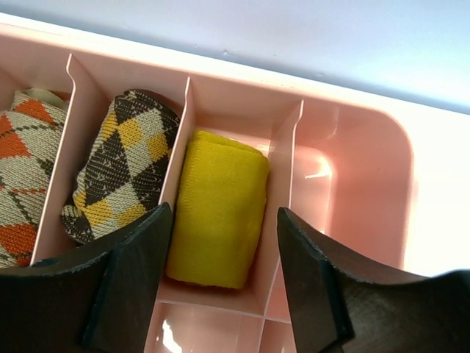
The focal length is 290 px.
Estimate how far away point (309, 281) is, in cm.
9.4
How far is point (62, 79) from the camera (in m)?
0.163
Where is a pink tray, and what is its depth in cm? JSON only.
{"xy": [341, 147], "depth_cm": 18.9}
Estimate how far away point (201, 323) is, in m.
0.204
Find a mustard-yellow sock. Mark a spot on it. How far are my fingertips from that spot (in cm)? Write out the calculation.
Where the fingertips would meet: pixel (222, 212), depth ≈ 14.9 cm
Mustard-yellow sock: pixel (221, 202), depth ≈ 16.5 cm
Ahead = object depth - fingertip depth = 16.5 - 14.9 = 1.6 cm
Right of the fingertips ≈ -0.1 cm
Down from the fingertips ≈ -0.4 cm
Distance = √(ahead² + right² + down²) = √(1.6² + (-0.1)² + (-0.4)²) = 1.7 cm
